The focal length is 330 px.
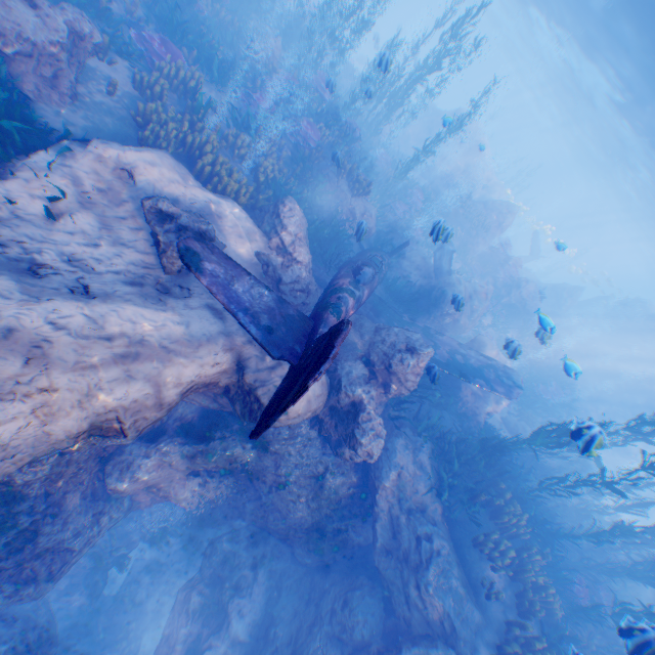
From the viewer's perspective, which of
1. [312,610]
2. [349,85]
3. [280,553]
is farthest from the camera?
[349,85]

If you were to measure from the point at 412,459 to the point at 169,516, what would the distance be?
10532mm

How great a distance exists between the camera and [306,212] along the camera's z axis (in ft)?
36.9

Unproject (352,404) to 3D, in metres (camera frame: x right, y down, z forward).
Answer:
(0.58, 1.80, 7.63)

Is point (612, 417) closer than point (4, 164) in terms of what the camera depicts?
No

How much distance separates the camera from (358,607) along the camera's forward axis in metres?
8.70

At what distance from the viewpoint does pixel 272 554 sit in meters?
11.0

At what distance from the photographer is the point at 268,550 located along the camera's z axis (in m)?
11.0

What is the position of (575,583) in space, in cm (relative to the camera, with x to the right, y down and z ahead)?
(807, 834, 1065)

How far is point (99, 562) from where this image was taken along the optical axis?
11.0 metres

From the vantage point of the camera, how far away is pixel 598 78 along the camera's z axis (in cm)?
2341

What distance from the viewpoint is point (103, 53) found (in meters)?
8.44

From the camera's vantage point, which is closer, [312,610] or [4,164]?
[4,164]

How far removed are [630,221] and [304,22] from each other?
46.6m

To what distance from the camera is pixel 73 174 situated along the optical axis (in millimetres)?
5930

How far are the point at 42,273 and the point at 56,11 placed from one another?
229 inches

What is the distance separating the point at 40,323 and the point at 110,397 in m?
1.29

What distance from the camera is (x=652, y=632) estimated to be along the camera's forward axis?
5.42m

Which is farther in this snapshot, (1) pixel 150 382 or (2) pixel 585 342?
(2) pixel 585 342

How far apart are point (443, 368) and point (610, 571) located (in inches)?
360

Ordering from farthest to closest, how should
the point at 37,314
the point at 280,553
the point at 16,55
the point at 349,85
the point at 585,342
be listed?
the point at 585,342 > the point at 349,85 > the point at 280,553 > the point at 16,55 > the point at 37,314

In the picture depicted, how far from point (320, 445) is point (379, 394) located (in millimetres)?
2184

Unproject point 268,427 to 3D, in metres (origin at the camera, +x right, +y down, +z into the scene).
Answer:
(-1.54, 2.61, 8.58)
